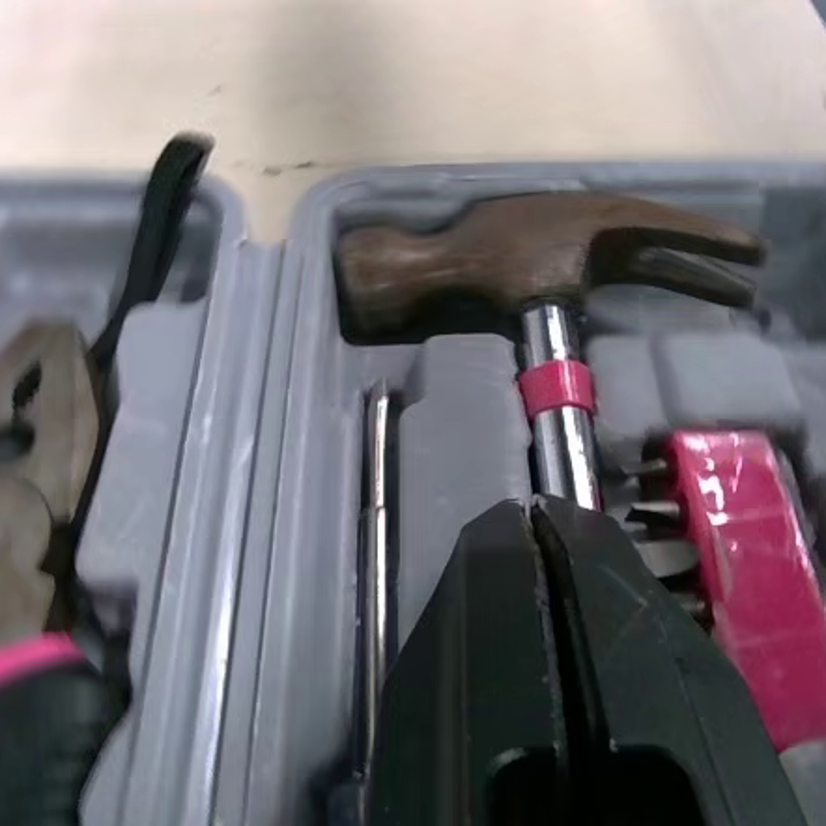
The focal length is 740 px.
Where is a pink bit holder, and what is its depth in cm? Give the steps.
Position in the image: (748, 559)
Edges: (706, 432), (815, 739)
Size in the image = sqrt((815 - 706)^2 + (739 - 432)^2) = 326 px
True size: about 4.4 cm
Distance from the camera = focal length * true size / size in the image = 740 * 4.4 / 326 = 10.0 cm
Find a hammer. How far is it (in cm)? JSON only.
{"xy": [533, 260], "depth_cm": 12.8}
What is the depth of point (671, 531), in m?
0.107
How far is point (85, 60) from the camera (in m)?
0.177
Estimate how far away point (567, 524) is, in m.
0.090
